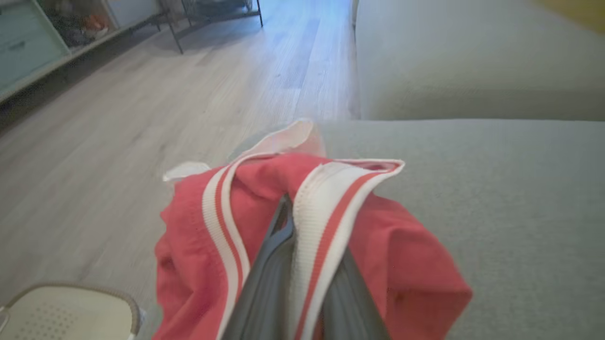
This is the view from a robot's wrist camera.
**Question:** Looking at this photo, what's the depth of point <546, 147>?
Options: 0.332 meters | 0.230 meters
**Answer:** 0.230 meters

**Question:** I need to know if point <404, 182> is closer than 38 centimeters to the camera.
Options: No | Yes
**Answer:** Yes

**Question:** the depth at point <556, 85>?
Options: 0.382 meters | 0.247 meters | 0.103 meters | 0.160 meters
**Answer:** 0.382 meters

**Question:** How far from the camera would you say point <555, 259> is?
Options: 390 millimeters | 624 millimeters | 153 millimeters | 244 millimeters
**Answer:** 153 millimeters

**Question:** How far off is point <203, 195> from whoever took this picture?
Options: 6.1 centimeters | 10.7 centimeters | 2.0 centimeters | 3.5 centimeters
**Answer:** 10.7 centimeters

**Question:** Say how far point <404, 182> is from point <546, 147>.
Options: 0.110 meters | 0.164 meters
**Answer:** 0.164 meters

